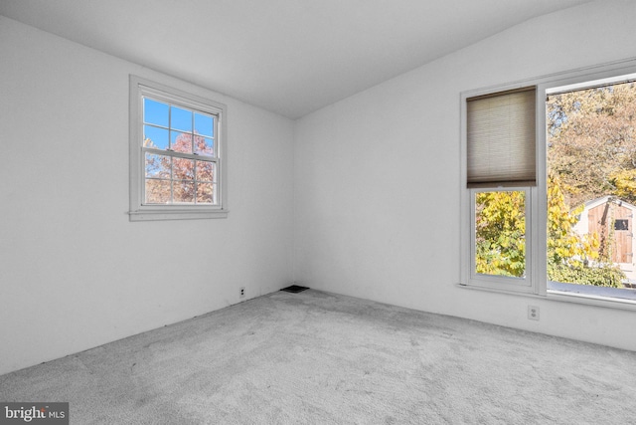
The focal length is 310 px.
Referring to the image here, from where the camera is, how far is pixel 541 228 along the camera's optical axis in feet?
9.44

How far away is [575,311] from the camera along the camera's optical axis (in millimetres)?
2725

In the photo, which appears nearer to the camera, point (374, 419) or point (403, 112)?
point (374, 419)

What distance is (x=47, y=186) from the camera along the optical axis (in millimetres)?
2352

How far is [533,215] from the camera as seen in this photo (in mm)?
2918

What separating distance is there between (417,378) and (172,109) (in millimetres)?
3284

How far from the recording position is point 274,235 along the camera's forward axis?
173 inches

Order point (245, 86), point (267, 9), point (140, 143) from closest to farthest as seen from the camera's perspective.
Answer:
1. point (267, 9)
2. point (140, 143)
3. point (245, 86)

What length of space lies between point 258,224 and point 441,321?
8.05 feet

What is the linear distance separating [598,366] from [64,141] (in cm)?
437

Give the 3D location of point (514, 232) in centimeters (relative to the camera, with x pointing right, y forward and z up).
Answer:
(193, 306, -20)

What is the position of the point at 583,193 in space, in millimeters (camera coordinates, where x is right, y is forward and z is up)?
(2411, 2822, 171)

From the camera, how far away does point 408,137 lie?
3621 mm

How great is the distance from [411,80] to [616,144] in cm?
199

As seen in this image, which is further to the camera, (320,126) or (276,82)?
(320,126)

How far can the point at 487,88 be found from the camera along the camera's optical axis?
3.13 m

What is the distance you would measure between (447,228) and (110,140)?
3354 mm

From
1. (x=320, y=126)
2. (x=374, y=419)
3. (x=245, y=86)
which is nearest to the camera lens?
(x=374, y=419)

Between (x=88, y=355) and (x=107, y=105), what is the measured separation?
2.06m

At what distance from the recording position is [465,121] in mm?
3262

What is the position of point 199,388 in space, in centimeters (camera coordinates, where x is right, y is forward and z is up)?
(-76, 199, -112)

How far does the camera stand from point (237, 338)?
9.04ft

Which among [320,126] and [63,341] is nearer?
[63,341]
